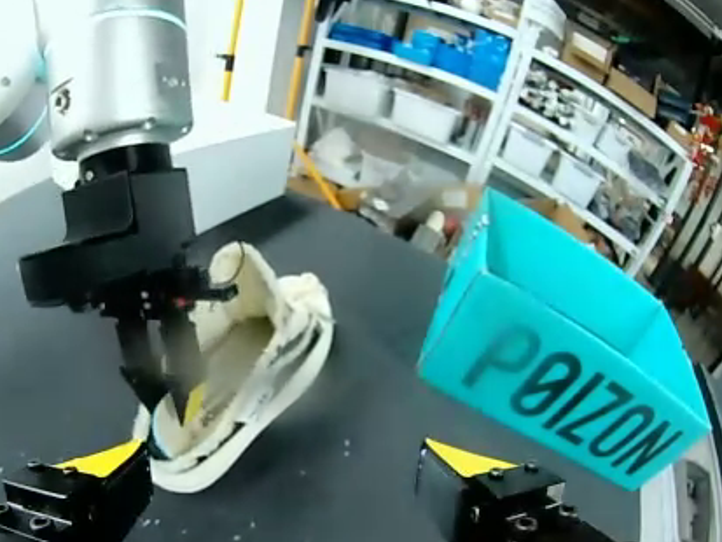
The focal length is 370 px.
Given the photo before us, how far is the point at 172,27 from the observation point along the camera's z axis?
0.547 ft

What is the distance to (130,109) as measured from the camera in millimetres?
154

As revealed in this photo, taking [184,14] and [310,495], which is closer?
[184,14]

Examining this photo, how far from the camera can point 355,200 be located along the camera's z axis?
2.26 m

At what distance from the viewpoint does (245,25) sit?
1700 mm

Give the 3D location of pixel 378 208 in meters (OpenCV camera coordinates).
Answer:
(0.093, -0.312, 1.851)

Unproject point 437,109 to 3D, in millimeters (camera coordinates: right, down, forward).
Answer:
(478, -941, 1990)

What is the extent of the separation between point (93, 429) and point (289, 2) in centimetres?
242.4

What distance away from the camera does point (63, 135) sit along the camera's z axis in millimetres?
145

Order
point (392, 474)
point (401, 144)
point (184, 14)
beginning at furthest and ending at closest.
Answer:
point (401, 144)
point (392, 474)
point (184, 14)

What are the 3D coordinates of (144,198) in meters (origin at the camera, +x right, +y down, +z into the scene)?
(-0.115, -0.043, 0.174)

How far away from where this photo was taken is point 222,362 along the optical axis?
11.62 inches

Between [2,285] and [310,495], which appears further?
[2,285]

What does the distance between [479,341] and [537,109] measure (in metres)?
1.99

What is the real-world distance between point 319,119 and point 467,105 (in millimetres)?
1078

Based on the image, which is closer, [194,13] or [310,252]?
[310,252]

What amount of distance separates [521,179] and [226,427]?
7.117ft

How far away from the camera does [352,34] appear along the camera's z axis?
2022mm

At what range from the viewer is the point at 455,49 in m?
1.85

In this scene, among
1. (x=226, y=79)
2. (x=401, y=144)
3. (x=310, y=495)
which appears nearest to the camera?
(x=310, y=495)

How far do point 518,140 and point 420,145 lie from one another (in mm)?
695

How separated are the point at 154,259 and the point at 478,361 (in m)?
0.32

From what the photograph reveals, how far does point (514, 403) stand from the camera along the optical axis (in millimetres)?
370
